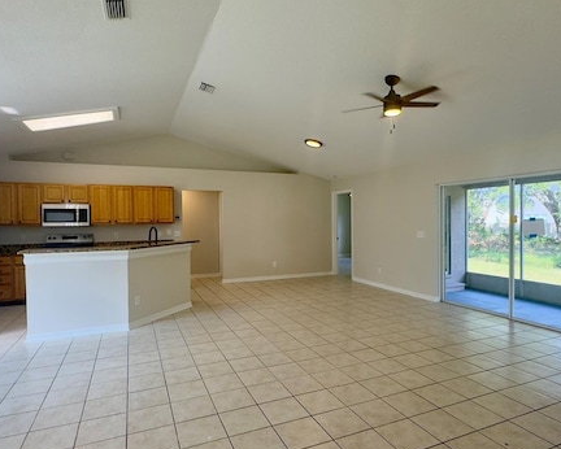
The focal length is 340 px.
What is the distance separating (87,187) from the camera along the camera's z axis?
6193 mm

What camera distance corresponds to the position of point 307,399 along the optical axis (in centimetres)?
276

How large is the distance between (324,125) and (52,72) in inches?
145

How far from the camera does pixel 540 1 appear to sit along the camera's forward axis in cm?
257

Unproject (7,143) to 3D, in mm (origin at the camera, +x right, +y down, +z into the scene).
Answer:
(-4482, -1321, 5194)

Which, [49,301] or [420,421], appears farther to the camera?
[49,301]

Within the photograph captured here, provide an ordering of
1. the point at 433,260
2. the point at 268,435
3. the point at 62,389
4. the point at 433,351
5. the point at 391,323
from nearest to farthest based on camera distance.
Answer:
the point at 268,435, the point at 62,389, the point at 433,351, the point at 391,323, the point at 433,260

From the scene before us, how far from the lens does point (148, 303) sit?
4.74 meters

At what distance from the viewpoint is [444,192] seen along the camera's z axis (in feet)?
20.0

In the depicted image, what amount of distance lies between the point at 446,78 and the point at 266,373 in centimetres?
346

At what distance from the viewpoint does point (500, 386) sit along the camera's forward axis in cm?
309

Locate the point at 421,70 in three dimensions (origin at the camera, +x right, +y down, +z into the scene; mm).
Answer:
(1393, -1541, 3540)

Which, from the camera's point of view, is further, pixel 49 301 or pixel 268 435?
pixel 49 301

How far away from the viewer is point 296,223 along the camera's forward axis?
8.55m

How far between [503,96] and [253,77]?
2.78 m

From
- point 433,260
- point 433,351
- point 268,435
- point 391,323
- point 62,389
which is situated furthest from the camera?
point 433,260

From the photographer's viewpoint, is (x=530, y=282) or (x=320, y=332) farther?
(x=530, y=282)

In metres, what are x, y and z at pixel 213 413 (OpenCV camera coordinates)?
(-0.52, 1.43, 2.51)

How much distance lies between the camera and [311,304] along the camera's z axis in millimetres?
5919

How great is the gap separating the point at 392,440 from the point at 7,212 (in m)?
6.68

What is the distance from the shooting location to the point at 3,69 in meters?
3.07

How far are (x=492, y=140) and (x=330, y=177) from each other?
12.9ft

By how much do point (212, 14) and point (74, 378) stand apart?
3.62 metres
